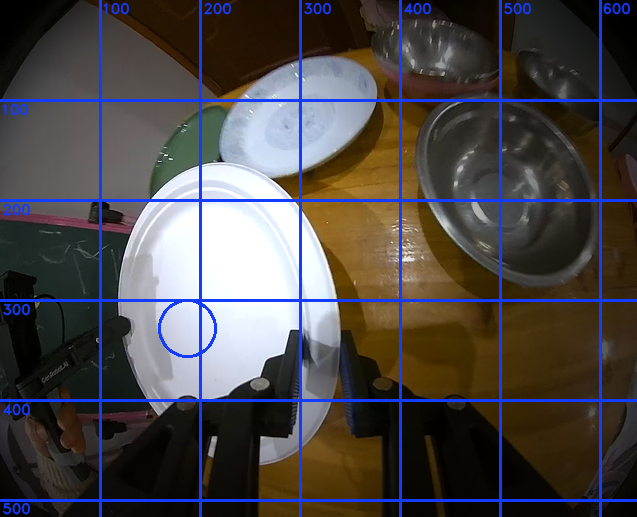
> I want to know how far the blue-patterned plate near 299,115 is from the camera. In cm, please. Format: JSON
{"value_cm": 22.7}
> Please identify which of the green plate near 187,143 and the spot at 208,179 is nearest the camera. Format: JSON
{"value": "spot at 208,179"}
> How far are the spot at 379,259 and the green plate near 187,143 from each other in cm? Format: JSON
{"value_cm": 33.1}
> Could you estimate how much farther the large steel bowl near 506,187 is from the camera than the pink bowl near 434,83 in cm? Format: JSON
{"value_cm": 2.2}
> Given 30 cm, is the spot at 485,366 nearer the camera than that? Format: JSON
{"value": true}
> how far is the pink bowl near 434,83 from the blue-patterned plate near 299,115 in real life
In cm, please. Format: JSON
{"value_cm": 15.1}
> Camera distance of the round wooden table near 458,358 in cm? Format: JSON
{"value_cm": 16.0}
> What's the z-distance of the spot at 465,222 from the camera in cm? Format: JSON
{"value_cm": 16.2}
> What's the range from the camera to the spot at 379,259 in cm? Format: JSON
{"value_cm": 19.1}
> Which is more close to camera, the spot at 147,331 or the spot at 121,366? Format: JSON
{"value": "spot at 147,331"}
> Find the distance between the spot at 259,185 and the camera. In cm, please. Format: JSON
{"value_cm": 13.1}
